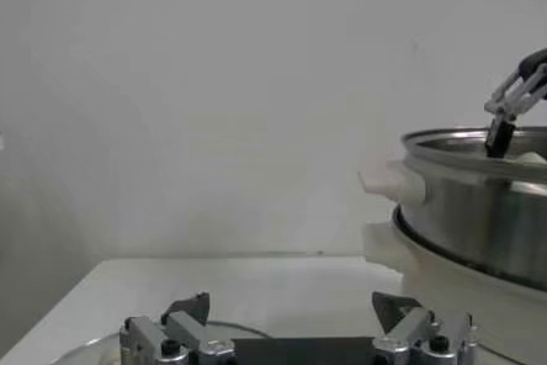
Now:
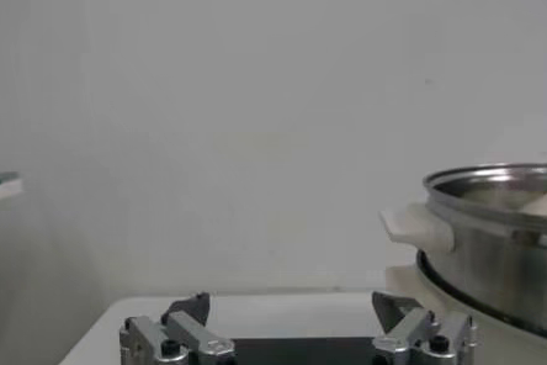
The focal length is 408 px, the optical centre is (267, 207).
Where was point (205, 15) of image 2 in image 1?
out of view
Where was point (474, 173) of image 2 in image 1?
[453, 134]
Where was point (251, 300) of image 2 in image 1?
[236, 262]
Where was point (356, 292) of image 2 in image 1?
[337, 257]
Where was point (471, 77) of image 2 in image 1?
[461, 41]
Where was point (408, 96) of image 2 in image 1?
[397, 60]
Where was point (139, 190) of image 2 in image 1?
[125, 151]
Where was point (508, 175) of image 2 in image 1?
[485, 137]
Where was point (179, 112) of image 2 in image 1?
[165, 72]
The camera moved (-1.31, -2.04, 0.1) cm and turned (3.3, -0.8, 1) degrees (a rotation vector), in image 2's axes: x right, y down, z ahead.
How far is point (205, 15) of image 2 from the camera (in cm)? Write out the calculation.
Match in image 1: out of view, so can't triangulate
Depth by eye: about 58.6 cm
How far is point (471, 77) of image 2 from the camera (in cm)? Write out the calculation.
Match in image 1: (461, 41)
Lens distortion: small
Without the rotation = (461, 41) rotated by (-3.3, 0.8, -1) degrees = (461, 63)
Parallax in y = 63 - 77 = -14 px
Pixels from centre = 63 - 207 = -144 px
Depth = (focal length * move down - pixels from centre * move ahead) / parallax = (408 * (-2.04) - (-144) * 0.1) / (-14) = (-832.32 - (-14.4)) / (-14) = -817.92 / (-14) = 58.4 cm
